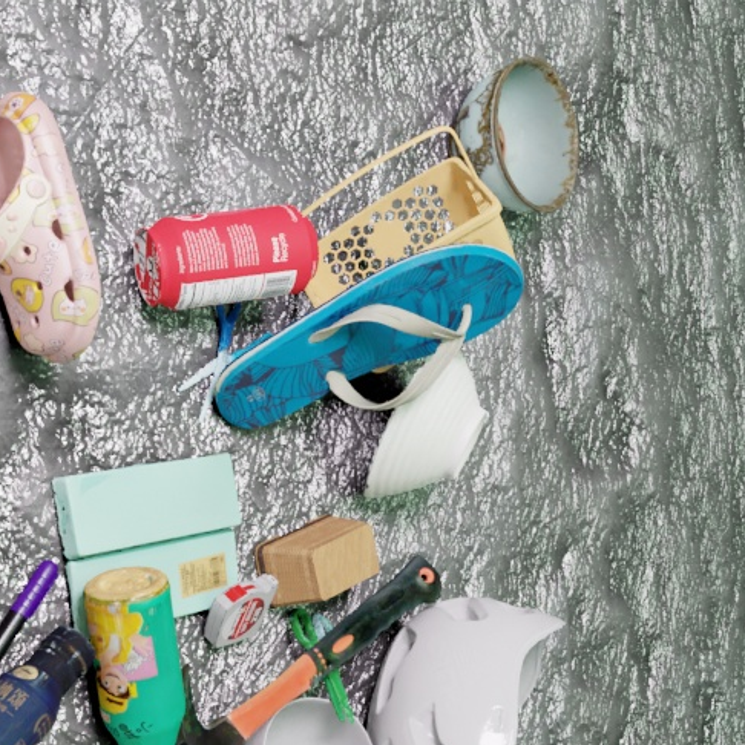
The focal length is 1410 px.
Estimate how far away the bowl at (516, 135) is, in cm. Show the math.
Edge pixels: (521, 58), (520, 214)
True size ≈ 16.5 cm
Size in the image = sqrt((521 - 520)^2 + (214 - 58)^2) = 156 px
Distance = focal length * true size / size in the image = 1410 * 16.5 / 156 = 149.1 cm
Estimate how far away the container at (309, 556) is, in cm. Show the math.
Edge pixels: (260, 572), (369, 525)
True size ≈ 11.0 cm
Size in the image = sqrt((369 - 260)^2 + (572 - 525)^2) = 119 px
Distance = focal length * true size / size in the image = 1410 * 11.0 / 119 = 130.3 cm
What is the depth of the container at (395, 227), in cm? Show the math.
Edge pixels: (304, 294), (511, 238)
True size ≈ 19.3 cm
Size in the image = sqrt((511 - 304)^2 + (294 - 238)^2) = 214 px
Distance = focal length * true size / size in the image = 1410 * 19.3 / 214 = 127.2 cm
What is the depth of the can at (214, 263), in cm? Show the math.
Edge pixels: (135, 268), (318, 248)
True size ≈ 15.3 cm
Size in the image = sqrt((318 - 135)^2 + (268 - 248)^2) = 184 px
Distance = focal length * true size / size in the image = 1410 * 15.3 / 184 = 117.2 cm
